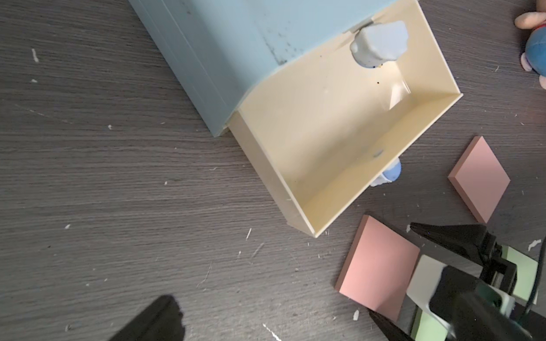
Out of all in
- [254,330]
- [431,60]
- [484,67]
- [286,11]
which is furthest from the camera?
[484,67]

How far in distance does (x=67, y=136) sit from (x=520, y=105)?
0.562 metres

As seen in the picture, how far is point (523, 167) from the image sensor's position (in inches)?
15.43

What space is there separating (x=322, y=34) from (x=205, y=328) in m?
0.237

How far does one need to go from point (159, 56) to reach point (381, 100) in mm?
203

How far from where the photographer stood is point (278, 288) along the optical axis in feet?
0.918

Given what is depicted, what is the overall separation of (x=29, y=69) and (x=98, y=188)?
94 millimetres

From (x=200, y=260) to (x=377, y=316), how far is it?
6.95 inches

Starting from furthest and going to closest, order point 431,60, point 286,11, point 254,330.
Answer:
point 254,330, point 431,60, point 286,11

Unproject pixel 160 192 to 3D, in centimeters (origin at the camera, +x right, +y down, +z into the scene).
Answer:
(-8.9, 1.6, 25.6)

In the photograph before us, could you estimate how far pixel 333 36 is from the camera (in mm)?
121

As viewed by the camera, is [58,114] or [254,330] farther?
[254,330]

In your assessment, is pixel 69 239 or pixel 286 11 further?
pixel 69 239

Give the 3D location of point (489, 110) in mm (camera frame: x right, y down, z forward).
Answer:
(311, -81, 377)

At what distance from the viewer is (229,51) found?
117mm

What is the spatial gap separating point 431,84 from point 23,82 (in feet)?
1.059

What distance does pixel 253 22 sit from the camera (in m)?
0.112

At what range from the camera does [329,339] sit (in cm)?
29.2

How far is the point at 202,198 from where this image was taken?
26.5cm

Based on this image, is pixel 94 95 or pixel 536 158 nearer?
pixel 94 95

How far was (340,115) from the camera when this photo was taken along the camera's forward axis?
263 millimetres

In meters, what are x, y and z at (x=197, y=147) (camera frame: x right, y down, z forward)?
(-0.064, -0.020, 0.265)

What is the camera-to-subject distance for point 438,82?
23.7cm
